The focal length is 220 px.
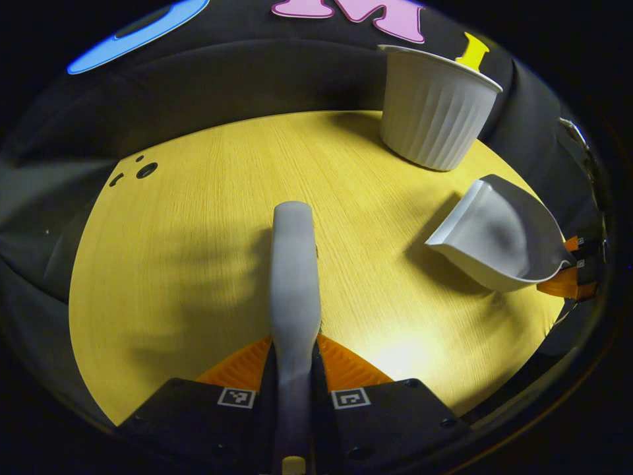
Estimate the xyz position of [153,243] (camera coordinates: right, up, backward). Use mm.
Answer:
(-197, -7, -202)

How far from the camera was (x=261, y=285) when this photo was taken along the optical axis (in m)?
0.19

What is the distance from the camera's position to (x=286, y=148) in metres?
0.31

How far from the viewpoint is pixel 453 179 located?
0.970 ft

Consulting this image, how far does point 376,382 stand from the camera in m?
0.08

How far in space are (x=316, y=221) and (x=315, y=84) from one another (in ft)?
1.12

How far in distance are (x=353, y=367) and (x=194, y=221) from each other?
0.24 m

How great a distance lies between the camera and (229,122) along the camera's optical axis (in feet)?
1.17

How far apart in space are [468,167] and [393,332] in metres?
0.39

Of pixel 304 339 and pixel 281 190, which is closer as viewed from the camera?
pixel 304 339

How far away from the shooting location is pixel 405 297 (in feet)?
0.62

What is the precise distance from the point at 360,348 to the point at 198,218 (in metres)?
0.24

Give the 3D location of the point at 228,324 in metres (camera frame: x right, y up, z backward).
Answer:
(-0.079, -0.091, -0.165)

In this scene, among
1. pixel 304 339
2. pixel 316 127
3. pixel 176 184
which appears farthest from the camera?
pixel 316 127

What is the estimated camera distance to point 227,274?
19.2 cm

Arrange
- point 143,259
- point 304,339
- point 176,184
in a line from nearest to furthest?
point 304,339
point 143,259
point 176,184

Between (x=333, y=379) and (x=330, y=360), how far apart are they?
0.02m

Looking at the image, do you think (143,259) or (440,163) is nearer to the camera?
(143,259)

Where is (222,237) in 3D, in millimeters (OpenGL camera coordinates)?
(-103, 0, -215)

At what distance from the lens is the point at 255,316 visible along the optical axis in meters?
0.17

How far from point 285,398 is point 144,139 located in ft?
1.75

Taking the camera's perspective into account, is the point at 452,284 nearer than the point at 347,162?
Yes

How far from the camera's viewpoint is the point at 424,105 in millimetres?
208
